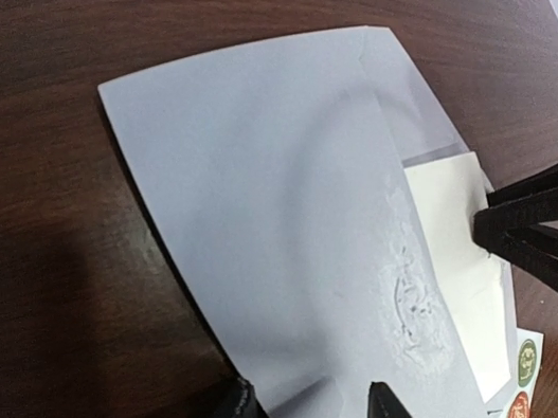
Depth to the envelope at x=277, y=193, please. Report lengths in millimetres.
108 mm.
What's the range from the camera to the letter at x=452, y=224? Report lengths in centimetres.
14.5 cm.
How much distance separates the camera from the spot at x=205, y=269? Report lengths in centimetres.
9.6 cm.
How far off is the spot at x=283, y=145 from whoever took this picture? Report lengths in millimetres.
112 mm.
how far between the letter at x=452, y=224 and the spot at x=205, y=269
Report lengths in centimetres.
10.9 cm.
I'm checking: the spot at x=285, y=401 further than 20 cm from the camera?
No.
